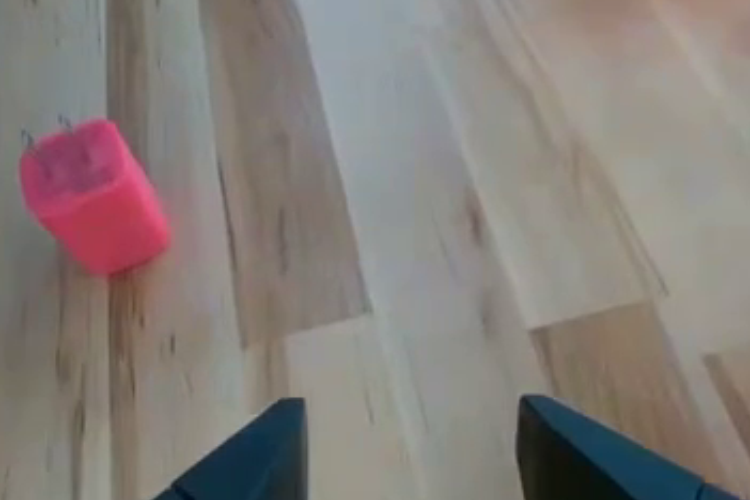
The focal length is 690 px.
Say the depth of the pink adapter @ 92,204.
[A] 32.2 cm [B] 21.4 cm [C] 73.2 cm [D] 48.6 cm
[B] 21.4 cm
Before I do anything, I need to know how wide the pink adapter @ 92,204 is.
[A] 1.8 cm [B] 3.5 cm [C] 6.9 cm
[B] 3.5 cm
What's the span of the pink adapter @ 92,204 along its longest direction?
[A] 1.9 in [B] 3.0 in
[A] 1.9 in
